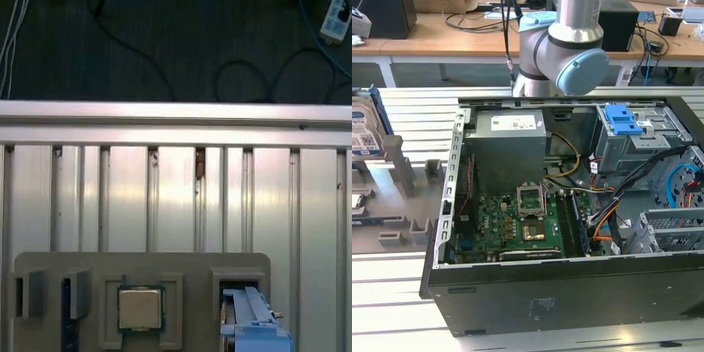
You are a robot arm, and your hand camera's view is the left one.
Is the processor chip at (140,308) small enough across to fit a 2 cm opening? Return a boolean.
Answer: False
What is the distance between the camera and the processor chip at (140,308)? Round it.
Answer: ~30 cm.
